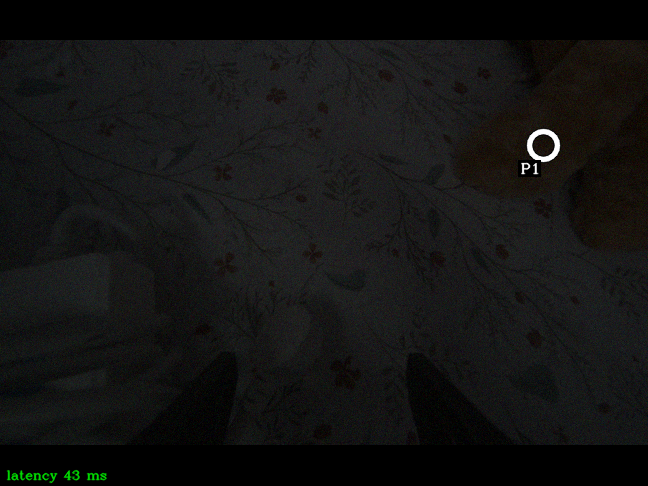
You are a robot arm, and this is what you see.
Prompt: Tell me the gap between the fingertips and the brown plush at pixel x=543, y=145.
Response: 18 cm.

